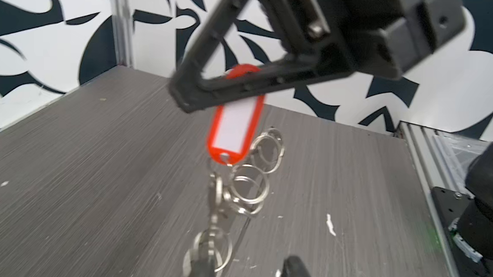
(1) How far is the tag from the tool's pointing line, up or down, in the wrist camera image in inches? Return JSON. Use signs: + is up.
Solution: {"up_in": 0.9}
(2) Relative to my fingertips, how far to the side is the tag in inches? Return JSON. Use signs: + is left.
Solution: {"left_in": 0.1}
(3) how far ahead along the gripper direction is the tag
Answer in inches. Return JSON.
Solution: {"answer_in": 2.4}
